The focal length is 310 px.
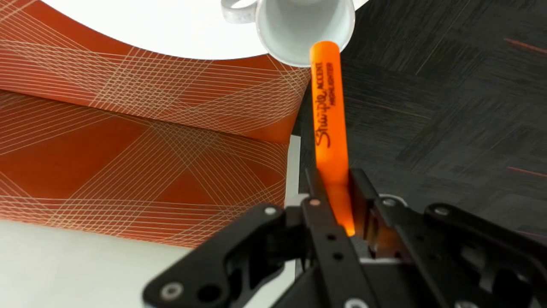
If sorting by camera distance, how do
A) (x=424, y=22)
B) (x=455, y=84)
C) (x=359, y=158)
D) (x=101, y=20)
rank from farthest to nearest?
1. (x=359, y=158)
2. (x=455, y=84)
3. (x=424, y=22)
4. (x=101, y=20)

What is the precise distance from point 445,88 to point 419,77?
14.0 cm

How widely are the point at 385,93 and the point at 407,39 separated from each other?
10.14 inches

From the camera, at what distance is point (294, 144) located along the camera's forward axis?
1174 mm

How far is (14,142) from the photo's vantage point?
2.750 feet

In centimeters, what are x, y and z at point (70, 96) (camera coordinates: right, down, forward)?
(-58.9, -16.9, 89.8)

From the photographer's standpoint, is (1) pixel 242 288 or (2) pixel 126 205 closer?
(1) pixel 242 288

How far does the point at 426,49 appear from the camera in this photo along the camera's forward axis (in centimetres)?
122.7

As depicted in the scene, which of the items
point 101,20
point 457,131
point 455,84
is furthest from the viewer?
point 457,131

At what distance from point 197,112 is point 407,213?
33.65 inches

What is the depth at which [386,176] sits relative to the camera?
6.076ft

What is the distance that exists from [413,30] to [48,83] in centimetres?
121.4

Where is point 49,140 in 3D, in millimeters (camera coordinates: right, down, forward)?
(-619, -39, 859)

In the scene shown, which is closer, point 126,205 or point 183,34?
point 183,34

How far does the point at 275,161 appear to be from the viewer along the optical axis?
960mm

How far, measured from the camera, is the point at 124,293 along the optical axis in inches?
30.99

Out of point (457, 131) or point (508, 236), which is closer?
point (508, 236)

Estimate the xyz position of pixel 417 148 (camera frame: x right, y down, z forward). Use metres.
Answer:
(0.740, -0.037, 1.646)

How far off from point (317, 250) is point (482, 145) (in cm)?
184.1

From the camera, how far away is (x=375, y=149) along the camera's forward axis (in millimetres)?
1678

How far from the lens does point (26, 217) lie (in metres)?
0.785

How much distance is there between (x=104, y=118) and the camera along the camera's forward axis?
92.4 cm

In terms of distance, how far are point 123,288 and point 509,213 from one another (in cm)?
231.8
